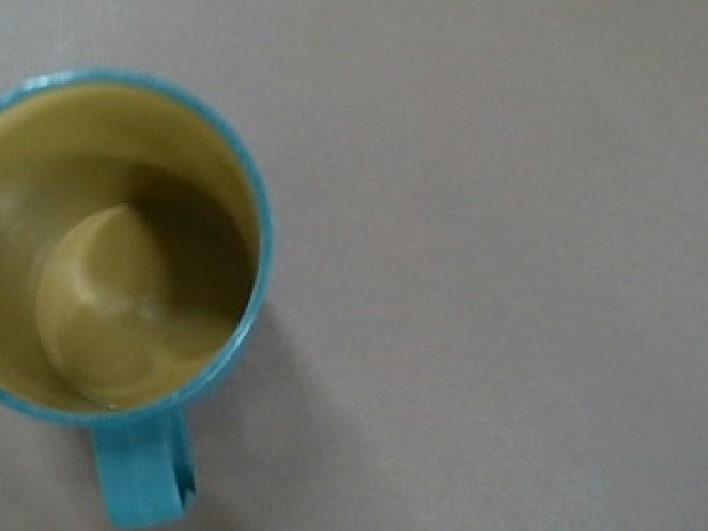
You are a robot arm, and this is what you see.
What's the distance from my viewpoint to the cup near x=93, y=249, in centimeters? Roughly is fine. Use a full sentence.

The depth of the cup near x=93, y=249 is 27cm.

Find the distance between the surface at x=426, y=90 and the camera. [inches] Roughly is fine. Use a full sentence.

The z-distance from the camera to the surface at x=426, y=90 is 12in.

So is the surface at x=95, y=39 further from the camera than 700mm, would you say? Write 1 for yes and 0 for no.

0

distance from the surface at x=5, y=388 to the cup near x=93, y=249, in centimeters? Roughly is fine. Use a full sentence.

The distance separating the surface at x=5, y=388 and the cup near x=93, y=249 is roughly 10cm.

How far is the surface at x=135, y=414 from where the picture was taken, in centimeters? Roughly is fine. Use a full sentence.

The distance from the camera to the surface at x=135, y=414 is 17cm.

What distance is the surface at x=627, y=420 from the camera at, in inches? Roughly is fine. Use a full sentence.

The range from the camera to the surface at x=627, y=420 is 11in.

